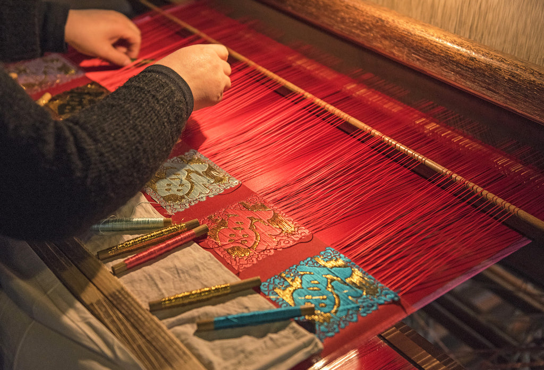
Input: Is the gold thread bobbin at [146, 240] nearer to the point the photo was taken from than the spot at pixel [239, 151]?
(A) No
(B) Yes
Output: B
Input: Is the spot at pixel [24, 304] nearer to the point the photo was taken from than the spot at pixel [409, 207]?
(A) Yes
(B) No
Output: A
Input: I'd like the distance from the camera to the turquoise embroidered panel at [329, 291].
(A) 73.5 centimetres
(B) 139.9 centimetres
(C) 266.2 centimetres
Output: A
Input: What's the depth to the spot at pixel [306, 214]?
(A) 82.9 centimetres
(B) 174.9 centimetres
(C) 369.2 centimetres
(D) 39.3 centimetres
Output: A
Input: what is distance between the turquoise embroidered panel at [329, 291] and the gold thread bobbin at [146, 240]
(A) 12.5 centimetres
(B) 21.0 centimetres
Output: B
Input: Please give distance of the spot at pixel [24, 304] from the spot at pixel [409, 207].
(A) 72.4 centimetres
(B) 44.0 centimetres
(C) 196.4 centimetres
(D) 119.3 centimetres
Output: B
